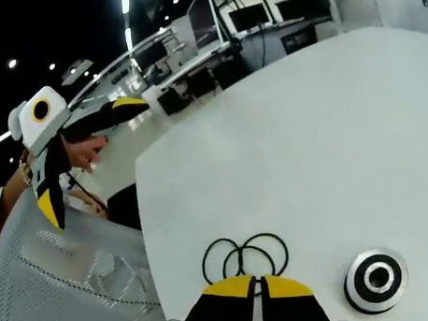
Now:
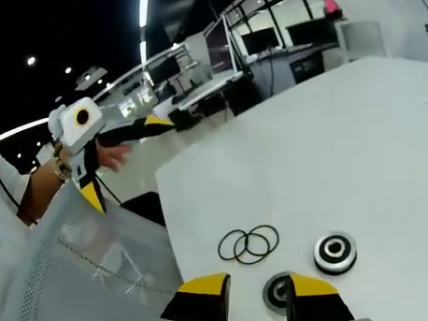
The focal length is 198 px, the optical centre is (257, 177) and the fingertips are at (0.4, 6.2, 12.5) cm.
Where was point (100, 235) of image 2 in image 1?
[64, 251]
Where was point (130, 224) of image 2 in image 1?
[100, 231]
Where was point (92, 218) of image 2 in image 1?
[52, 233]
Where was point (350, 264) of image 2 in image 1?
[397, 300]
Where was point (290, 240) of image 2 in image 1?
[302, 258]
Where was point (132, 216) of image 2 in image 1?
[102, 222]
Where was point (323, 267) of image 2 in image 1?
[359, 304]
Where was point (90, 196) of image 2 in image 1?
[45, 207]
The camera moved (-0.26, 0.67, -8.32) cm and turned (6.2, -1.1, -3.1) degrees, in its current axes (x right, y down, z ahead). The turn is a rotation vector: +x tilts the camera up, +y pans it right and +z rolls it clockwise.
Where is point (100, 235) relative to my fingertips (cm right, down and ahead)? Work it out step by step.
Match in image 1: (64, 251)
Lens distortion: too large to triangulate
Depth ≈ 20.7 cm
Right of the camera ≈ -22.4 cm
Down from the camera ≈ 8.3 cm
From the fingertips = (right, down, depth) - fingertips = (-22.4, 8.3, 20.7) - (0.4, 6.2, 12.5) = (-22.8, 2.1, 8.2) cm
Between the fingers? no
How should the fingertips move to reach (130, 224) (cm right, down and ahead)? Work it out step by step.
Match in image 1: (100, 231)
Lens distortion: too large to triangulate
Depth ≈ 26.8 cm
Right of the camera ≈ -20.7 cm
Down from the camera ≈ 7.6 cm
From the fingertips = (right, down, depth) - fingertips = (-20.7, 7.6, 26.8) - (0.4, 6.2, 12.5) = (-21.1, 1.4, 14.3) cm
Between the fingers? no
